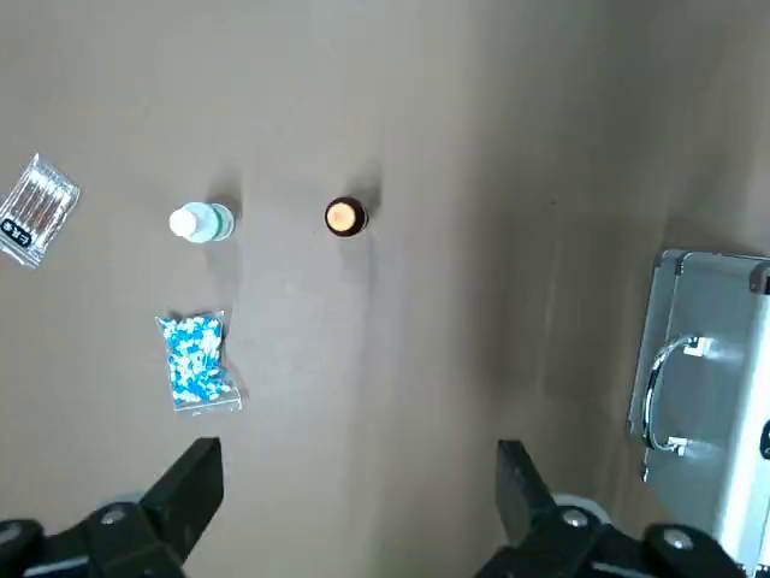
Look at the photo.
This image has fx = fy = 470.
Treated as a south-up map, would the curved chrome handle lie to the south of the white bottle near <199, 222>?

no

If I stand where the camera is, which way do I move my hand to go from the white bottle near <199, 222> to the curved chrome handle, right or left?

right

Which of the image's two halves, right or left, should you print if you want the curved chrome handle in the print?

right

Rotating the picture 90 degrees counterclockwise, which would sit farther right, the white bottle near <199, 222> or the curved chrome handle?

the curved chrome handle

